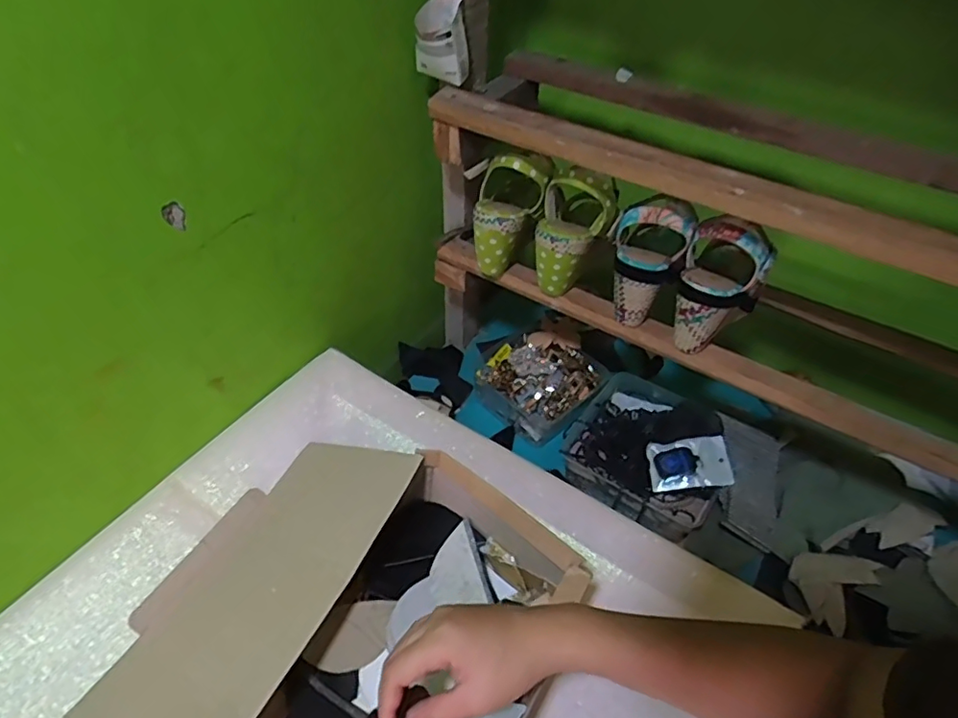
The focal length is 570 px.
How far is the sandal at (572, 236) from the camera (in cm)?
66.4
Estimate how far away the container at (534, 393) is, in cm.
87.5
